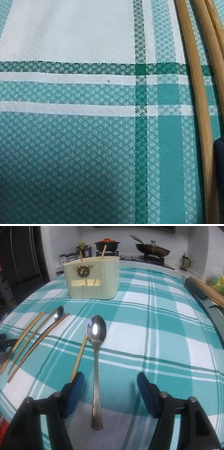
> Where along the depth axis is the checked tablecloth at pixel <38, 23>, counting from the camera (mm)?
138 millimetres
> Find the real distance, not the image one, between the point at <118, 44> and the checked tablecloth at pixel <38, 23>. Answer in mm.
49 millimetres
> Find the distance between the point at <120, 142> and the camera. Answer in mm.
116 millimetres
